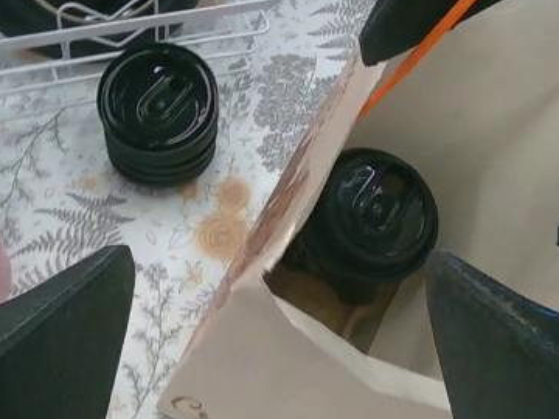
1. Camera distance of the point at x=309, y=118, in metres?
0.573
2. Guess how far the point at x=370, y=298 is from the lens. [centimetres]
40.2
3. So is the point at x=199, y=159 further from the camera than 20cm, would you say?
yes
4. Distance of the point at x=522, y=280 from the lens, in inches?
10.6
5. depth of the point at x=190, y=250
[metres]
0.482
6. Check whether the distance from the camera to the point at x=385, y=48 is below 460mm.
yes
